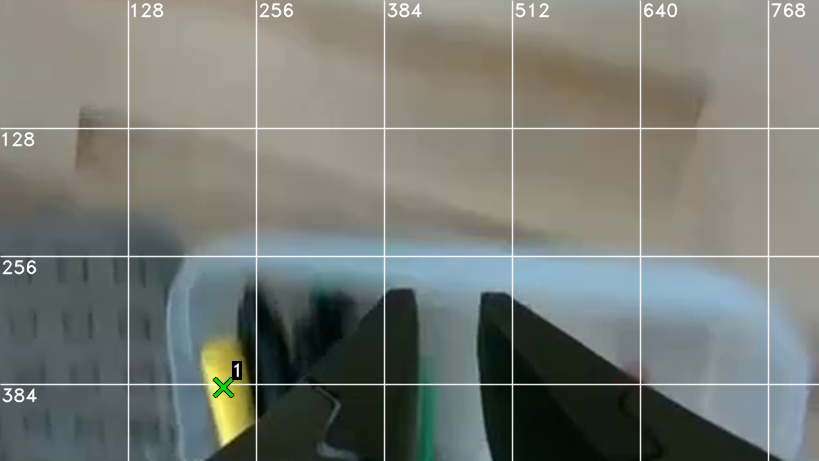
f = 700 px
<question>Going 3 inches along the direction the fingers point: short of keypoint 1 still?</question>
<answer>no</answer>
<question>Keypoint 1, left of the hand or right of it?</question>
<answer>left</answer>
